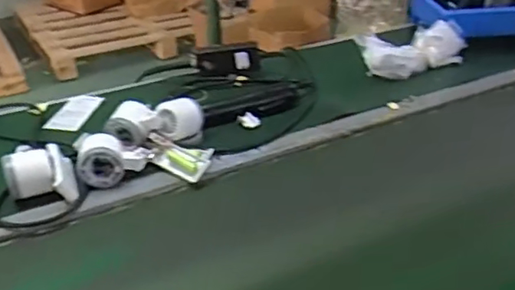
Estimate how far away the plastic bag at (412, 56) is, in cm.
111.9
